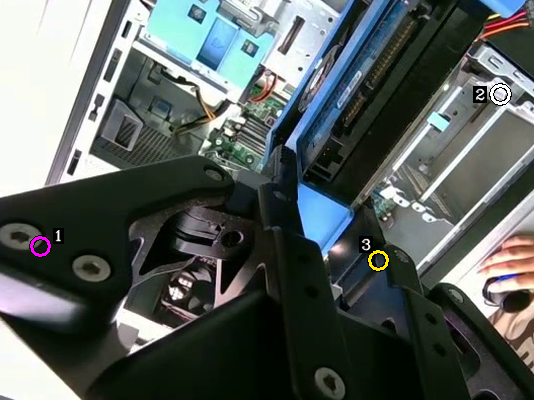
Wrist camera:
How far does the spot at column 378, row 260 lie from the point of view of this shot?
about 122 mm
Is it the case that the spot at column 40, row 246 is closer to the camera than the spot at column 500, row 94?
yes
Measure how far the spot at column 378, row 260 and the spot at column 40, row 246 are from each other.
about 91 mm
